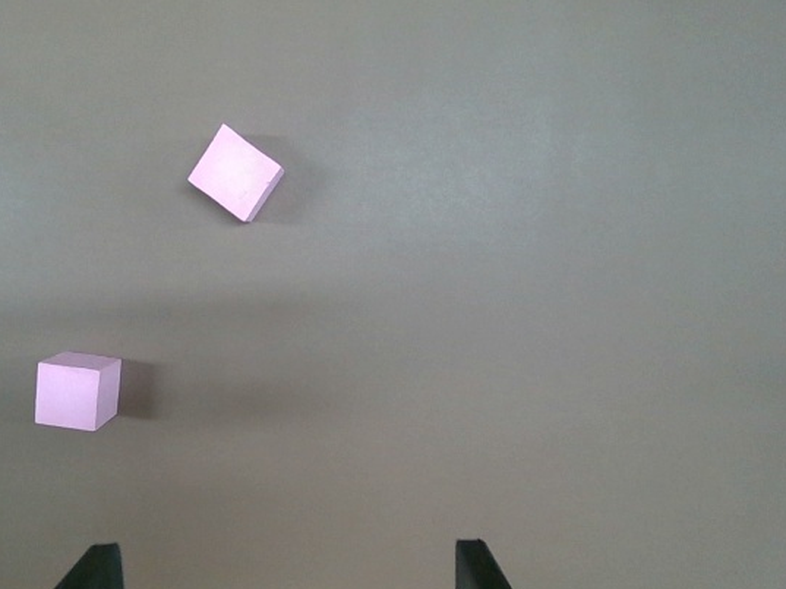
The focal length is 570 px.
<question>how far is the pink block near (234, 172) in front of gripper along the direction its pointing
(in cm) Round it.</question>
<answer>38 cm</answer>
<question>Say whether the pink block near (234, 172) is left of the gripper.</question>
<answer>Yes</answer>
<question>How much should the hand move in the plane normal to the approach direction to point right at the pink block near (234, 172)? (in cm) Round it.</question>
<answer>Left: 7 cm, up: 17 cm</answer>
